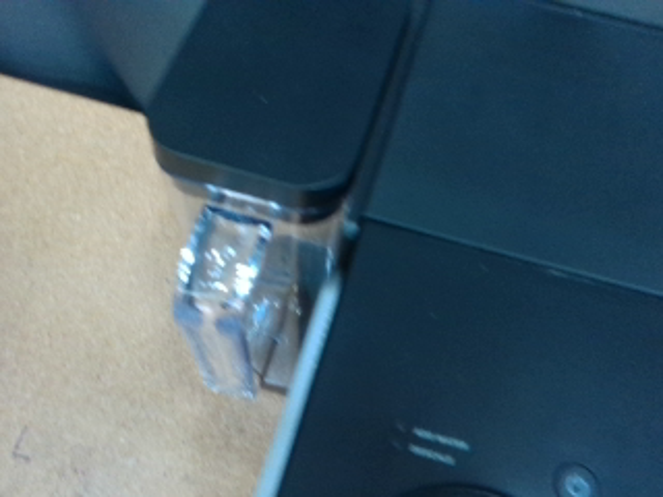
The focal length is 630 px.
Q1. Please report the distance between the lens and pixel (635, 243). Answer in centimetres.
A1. About 21 cm from the camera.

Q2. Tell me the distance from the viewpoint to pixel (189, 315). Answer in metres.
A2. Roughly 0.24 m.

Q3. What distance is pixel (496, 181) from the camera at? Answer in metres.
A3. About 0.22 m.

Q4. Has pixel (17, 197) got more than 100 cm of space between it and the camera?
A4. No.

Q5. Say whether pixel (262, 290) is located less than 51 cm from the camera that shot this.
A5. Yes.

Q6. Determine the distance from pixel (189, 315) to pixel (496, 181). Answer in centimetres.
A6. Estimated: 12 cm.

